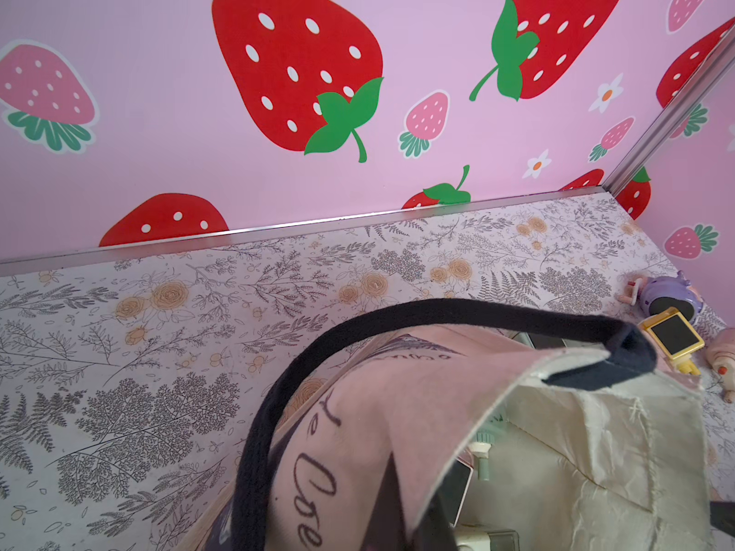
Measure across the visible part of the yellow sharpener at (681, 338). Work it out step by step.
Actual size ≈ 5.1 cm
Edge pixels: (664, 354), (693, 328)
Apparent size = √((693 - 664)² + (354 - 328)²) = 39 px
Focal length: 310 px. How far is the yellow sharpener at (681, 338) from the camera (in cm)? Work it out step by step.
Distance = focal length × actual size / apparent size = 310 × 5.1 / 39 = 40.5 cm
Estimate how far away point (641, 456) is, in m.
0.194
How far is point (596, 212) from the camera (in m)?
0.655
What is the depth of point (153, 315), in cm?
36.6
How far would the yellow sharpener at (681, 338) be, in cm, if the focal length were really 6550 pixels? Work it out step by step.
Distance = focal length × actual size / apparent size = 6550 × 5.1 / 39 = 856.5 cm
